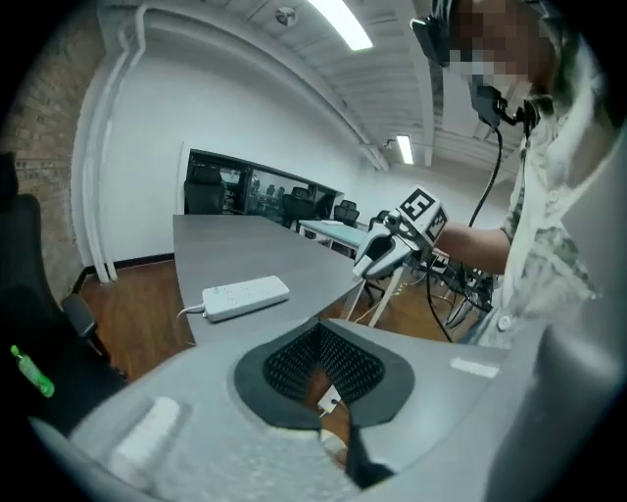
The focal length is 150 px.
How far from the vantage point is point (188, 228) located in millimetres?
626

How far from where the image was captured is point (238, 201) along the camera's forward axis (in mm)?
1817

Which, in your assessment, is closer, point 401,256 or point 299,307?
point 401,256

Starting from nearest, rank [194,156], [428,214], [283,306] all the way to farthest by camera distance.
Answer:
[428,214], [283,306], [194,156]

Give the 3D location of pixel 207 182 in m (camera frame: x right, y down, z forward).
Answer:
(-1.082, -0.661, 1.242)

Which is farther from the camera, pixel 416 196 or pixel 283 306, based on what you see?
pixel 283 306

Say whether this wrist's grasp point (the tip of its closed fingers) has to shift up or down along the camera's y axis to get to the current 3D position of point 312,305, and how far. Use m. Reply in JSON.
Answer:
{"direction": "down", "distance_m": 0.105}

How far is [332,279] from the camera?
558 mm

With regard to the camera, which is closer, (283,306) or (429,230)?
(429,230)

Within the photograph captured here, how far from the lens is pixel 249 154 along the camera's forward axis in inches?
60.56

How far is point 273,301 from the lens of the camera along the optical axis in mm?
339

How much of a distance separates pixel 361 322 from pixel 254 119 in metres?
2.526

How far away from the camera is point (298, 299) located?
39.7 cm

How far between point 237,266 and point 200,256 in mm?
144

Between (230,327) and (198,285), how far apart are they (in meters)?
0.163

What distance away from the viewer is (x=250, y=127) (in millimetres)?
1394

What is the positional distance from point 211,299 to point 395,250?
0.388 meters

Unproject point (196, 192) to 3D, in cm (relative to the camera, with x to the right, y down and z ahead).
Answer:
(-115.6, -54.4, 118.4)

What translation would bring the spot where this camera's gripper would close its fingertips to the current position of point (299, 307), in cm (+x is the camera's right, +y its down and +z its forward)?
(-4.5, 10.2, 25.7)

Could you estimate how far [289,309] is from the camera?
34.9 cm

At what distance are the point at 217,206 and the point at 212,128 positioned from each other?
0.847m

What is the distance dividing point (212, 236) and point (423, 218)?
785 millimetres

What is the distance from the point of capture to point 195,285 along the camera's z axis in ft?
1.028

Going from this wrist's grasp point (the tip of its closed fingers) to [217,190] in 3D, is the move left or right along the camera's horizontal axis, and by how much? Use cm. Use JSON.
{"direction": "left", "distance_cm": 102.4}

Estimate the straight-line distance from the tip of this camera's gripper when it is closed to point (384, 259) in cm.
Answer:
19.8

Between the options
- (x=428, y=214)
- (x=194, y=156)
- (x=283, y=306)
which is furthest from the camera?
(x=194, y=156)

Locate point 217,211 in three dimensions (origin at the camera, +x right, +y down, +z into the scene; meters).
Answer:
(-1.043, -0.394, 1.407)
